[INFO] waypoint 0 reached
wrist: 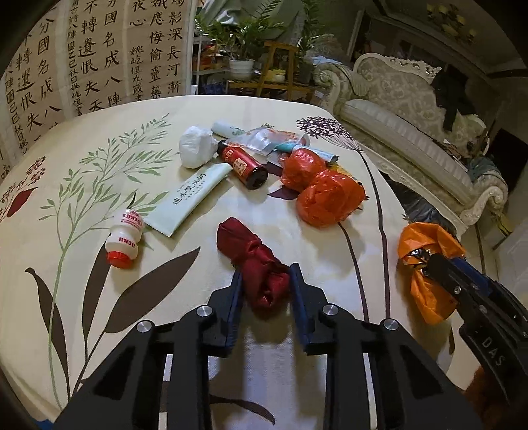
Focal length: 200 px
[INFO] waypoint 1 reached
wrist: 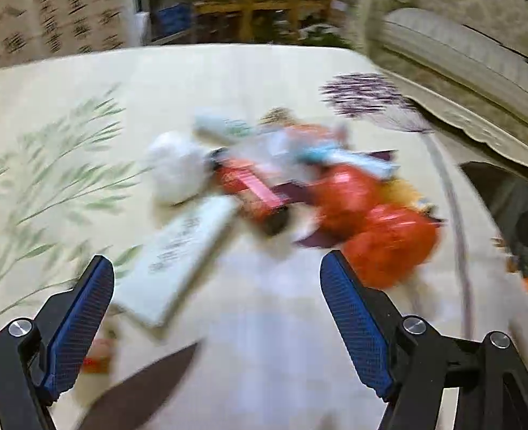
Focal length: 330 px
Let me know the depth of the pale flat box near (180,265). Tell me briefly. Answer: Maybe 17.1 cm.
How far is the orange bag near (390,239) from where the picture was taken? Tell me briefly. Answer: About 15.5 cm from the camera.
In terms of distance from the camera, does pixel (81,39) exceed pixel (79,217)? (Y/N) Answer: Y
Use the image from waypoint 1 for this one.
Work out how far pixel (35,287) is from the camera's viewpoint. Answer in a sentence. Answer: Pixel (35,287) sits about 15.7 cm away.
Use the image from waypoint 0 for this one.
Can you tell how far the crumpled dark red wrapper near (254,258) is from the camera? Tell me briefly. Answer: Estimated at 11.9 cm.
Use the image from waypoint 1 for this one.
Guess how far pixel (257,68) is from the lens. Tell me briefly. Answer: Estimated at 35.5 cm.
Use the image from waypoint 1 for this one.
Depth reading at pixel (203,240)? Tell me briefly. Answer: 18.2 cm, roughly.
